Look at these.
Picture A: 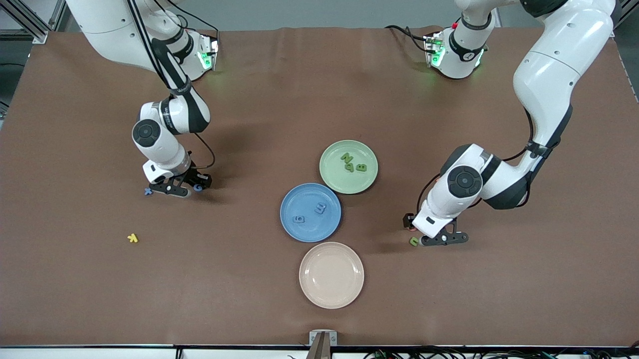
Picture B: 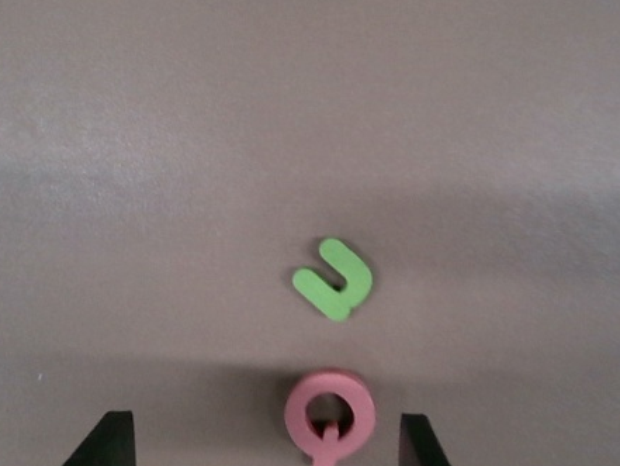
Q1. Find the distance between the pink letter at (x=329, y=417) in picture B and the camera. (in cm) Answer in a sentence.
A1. The estimated depth of the pink letter at (x=329, y=417) in picture B from the camera is 20.4 centimetres.

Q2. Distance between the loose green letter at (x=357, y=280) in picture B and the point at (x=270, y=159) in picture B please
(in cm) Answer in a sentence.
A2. Measured point to point, the loose green letter at (x=357, y=280) in picture B and the point at (x=270, y=159) in picture B are 5.4 centimetres apart.

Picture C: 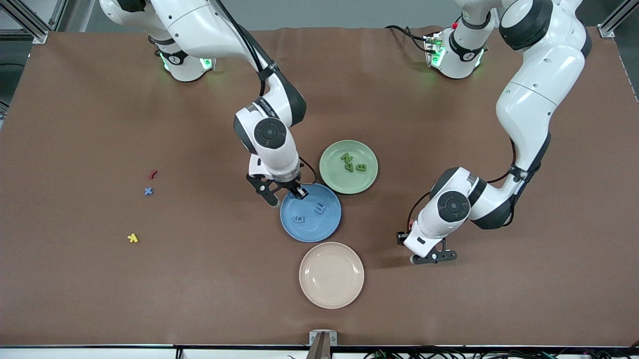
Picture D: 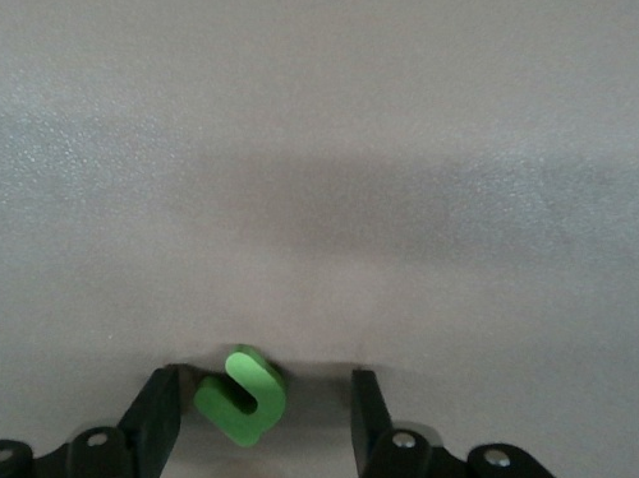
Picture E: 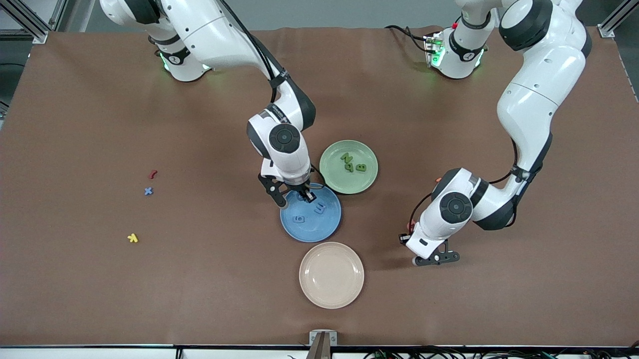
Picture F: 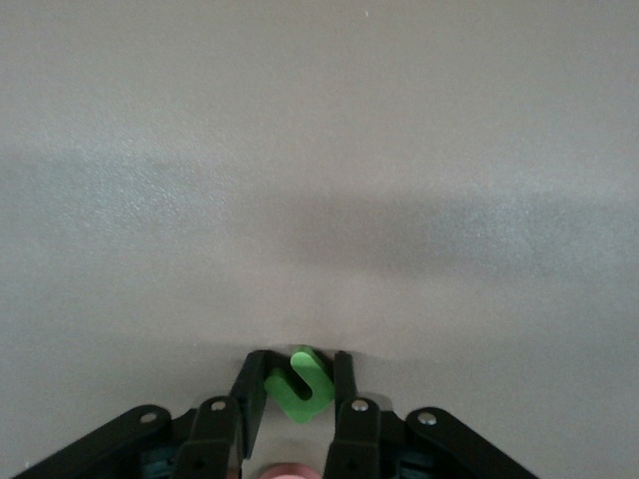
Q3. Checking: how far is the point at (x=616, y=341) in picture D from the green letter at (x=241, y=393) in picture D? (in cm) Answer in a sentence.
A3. A straight line from the point at (x=616, y=341) in picture D to the green letter at (x=241, y=393) in picture D would be 12.1 centimetres long.

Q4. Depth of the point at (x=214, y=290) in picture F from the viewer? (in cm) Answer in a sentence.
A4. The distance from the camera to the point at (x=214, y=290) in picture F is 15.7 centimetres.

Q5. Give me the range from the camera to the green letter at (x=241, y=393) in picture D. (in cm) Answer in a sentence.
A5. The green letter at (x=241, y=393) in picture D has a depth from the camera of 15.7 centimetres.

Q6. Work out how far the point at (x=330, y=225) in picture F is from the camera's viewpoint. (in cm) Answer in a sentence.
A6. Along the camera's viewing axis, the point at (x=330, y=225) in picture F is 15.5 centimetres out.

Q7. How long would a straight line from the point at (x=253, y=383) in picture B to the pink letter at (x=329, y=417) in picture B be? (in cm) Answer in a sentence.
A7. The 3D distance between the point at (x=253, y=383) in picture B and the pink letter at (x=329, y=417) in picture B comes to 3.1 centimetres.

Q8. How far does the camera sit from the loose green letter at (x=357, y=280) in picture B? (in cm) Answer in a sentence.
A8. The loose green letter at (x=357, y=280) in picture B sits 19.3 centimetres from the camera.

